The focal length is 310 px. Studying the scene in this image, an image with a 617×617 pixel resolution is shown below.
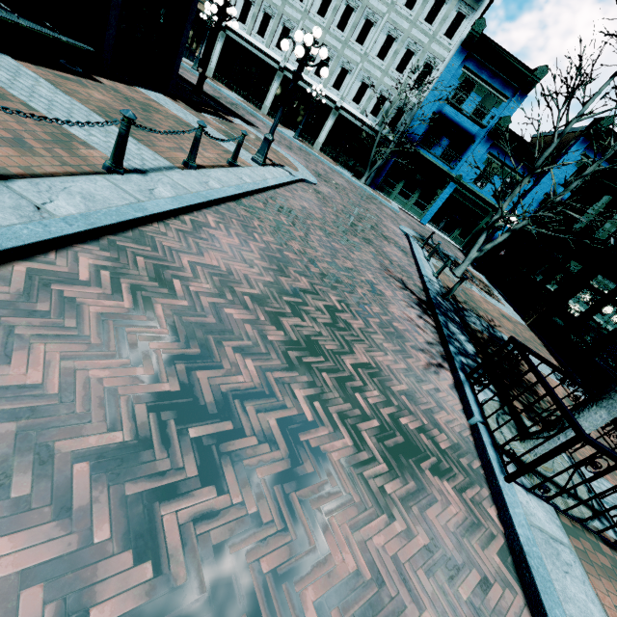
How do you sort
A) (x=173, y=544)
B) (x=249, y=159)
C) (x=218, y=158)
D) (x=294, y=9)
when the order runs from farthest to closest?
(x=294, y=9)
(x=249, y=159)
(x=218, y=158)
(x=173, y=544)

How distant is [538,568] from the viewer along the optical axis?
2865 mm

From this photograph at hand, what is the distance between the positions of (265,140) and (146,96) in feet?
11.3

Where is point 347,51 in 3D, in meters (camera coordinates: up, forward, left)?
(18.19, 21.84, -2.76)

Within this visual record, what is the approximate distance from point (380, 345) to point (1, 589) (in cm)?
443

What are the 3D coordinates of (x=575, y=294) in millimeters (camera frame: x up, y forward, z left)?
(564, 12438, -10747)

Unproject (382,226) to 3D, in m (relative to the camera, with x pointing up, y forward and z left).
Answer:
(3.76, 14.07, -3.36)

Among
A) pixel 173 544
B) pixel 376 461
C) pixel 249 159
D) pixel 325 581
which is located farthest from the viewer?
pixel 249 159

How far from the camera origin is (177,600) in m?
1.59

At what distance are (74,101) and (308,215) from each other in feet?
17.5

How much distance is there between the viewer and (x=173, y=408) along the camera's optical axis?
2354 mm

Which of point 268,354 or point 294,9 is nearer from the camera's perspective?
point 268,354

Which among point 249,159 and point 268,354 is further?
point 249,159

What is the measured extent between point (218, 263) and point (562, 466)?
601 cm

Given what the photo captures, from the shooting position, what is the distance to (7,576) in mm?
1368

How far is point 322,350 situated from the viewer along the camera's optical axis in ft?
13.1

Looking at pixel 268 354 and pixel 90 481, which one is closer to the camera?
pixel 90 481

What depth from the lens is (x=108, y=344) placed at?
8.10 feet

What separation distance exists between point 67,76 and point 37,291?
6.85m

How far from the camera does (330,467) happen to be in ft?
8.85

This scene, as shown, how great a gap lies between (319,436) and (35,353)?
2310mm

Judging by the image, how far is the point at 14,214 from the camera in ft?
9.16

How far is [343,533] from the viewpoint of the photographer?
231 cm
